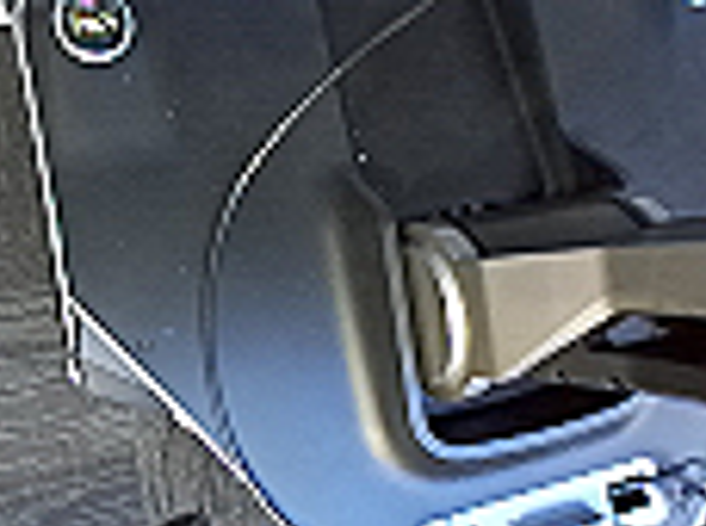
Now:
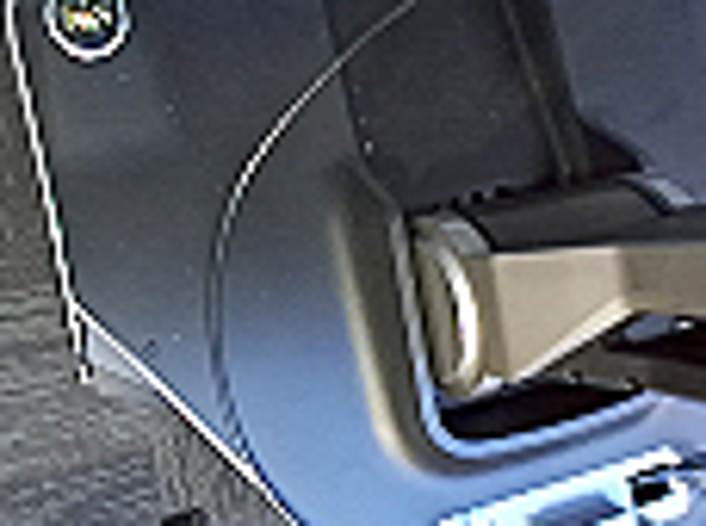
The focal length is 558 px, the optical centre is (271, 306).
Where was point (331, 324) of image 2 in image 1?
[322, 328]
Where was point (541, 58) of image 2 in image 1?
[529, 79]
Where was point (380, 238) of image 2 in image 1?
[374, 244]
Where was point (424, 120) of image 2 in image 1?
[416, 134]
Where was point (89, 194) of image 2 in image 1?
[89, 193]
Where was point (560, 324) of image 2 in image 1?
[546, 325]
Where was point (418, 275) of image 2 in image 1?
[408, 280]
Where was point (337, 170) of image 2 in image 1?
[332, 177]
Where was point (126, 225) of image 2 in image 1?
[124, 224]
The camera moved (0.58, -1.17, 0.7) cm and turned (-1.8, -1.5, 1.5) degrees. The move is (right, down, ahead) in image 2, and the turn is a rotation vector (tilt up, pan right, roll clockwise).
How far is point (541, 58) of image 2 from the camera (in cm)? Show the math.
In image 1: (529, 79)
Lens distortion: small
With the camera's turn undone = (529, 79) rotated by (1.8, 1.5, -1.5) degrees = (544, 48)
Disparity in y = 48 - 58 = -10 px
Pixels from centre = 48 - 306 = -258 px
Depth = (focal length * move down - pixels from centre * move ahead) / disparity = (558 * (-1.17) - (-258) * 0.7) / (-10) = (-652.86 - (-180.6)) / (-10) = -472.26 / (-10) = 47.2 cm
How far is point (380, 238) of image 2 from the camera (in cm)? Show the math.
In image 1: (374, 244)
Lens distortion: small
With the camera's turn undone = (374, 244) rotated by (1.8, 1.5, -1.5) degrees = (388, 223)
Disparity in y = 223 - 238 = -15 px
Pixels from centre = 223 - 306 = -83 px
Depth = (focal length * move down - pixels from centre * move ahead) / disparity = (558 * (-1.17) - (-83) * 0.7) / (-15) = (-652.86 - (-58.1)) / (-15) = -594.76 / (-15) = 39.7 cm
